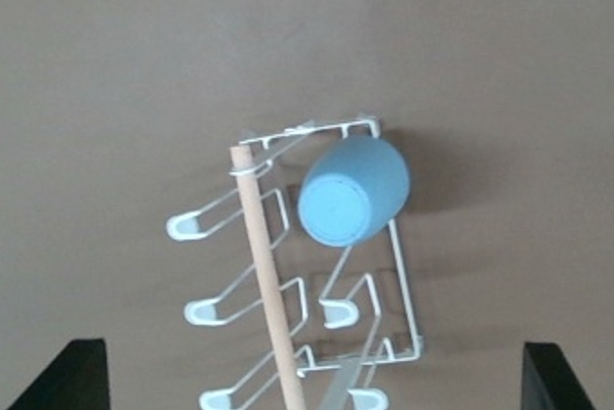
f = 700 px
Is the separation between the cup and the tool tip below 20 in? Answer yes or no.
yes
